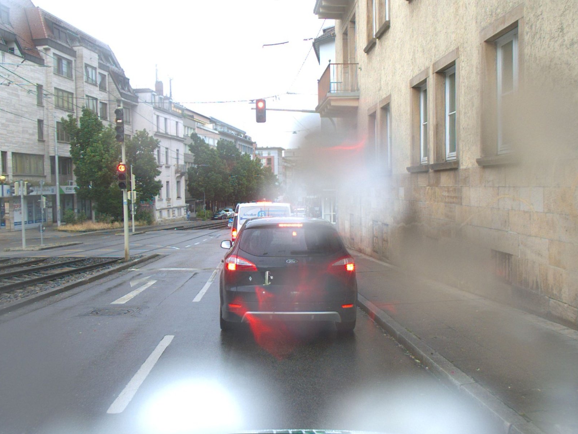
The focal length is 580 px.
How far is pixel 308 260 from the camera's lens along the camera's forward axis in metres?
6.98

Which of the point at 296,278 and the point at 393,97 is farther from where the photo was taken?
the point at 393,97

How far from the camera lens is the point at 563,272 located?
708 cm

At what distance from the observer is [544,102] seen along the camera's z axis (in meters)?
7.44

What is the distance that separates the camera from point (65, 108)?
5779cm

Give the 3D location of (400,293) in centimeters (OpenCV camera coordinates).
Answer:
(195, 128, 1030)

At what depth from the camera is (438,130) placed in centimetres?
1179

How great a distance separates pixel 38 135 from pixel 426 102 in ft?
159

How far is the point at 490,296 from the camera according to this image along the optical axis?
363 inches

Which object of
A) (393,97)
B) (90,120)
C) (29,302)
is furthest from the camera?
(90,120)

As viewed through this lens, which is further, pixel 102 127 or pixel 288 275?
pixel 102 127

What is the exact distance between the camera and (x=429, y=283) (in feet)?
37.0

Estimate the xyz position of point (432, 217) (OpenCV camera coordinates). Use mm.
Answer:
(3001, 8, 12260)

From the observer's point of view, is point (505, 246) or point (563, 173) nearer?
point (563, 173)

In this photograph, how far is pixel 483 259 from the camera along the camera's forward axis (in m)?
9.64

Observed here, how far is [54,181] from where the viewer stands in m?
56.6

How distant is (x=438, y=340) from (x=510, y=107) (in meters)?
4.36

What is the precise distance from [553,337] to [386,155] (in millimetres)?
11035

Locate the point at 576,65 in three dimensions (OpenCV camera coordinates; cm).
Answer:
(327, -164, 673)

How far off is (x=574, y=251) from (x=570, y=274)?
0.27 m

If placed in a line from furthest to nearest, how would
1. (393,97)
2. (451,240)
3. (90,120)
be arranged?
1. (90,120)
2. (393,97)
3. (451,240)

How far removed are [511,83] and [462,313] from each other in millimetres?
3610

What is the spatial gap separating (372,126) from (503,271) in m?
10.3
